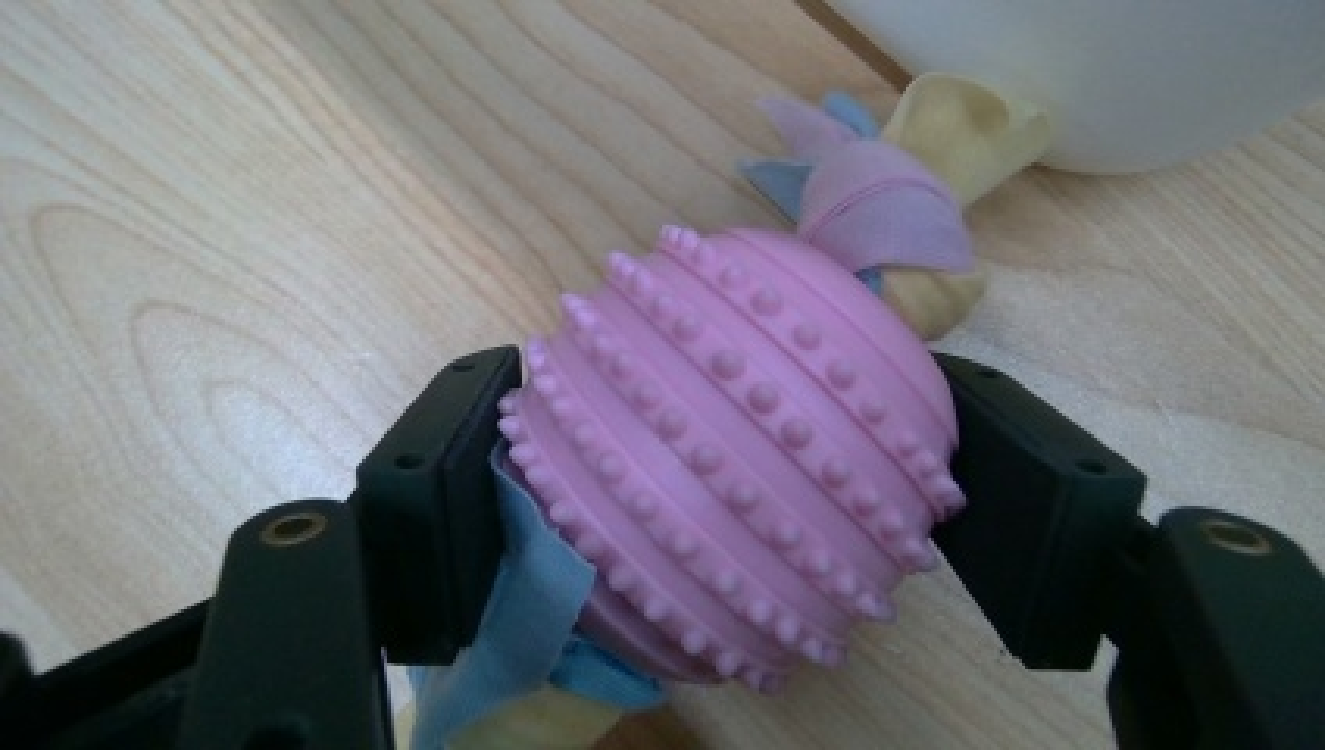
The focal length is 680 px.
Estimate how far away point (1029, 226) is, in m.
0.12
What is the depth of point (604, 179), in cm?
12.9
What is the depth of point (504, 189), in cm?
13.0
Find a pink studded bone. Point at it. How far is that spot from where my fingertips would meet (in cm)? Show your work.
Where the fingertips would meet: pixel (715, 414), depth: about 11.2 cm
Pink studded bone: pixel (729, 426), depth: about 7.0 cm
Forward = object depth - fingertip depth = 7.0 - 11.2 = -4.2 cm
Right of the fingertips: about -0.2 cm
Down from the fingertips: about -0.1 cm
Straight-line distance = sqrt(forward^2 + right^2 + down^2) = sqrt((-4.2)^2 + (-0.2)^2 + (-0.1)^2) = 4.2 cm
